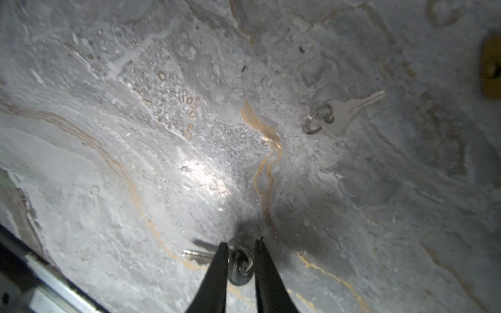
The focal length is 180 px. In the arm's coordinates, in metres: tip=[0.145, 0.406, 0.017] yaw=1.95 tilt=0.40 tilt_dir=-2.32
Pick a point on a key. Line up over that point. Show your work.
Key: pixel (197, 254)
Spot straight below the gripper: (243, 240)
Offset right in the image ≈ -0.029 m
Offset up in the image ≈ -0.012 m
Image right, in the arm's axes = (cos(yaw), sin(yaw)) = (cos(1.95), sin(1.95)) = (-0.370, 0.929)
Image up, in the arm's axes = (-sin(yaw), cos(yaw)) = (-0.929, -0.370)
Move = offset right × image right + offset up × image up = -0.029 × (-0.370, 0.929) + (-0.012) × (-0.929, -0.370) = (0.022, -0.023) m
New position = tip + move = (0.145, 0.406) + (0.022, -0.023) = (0.167, 0.383) m
Distance to move = √(0.022² + (-0.023)²) = 0.032 m
Lined up already (within 0.02 m)? 0.032 ≥ 0.02, so no
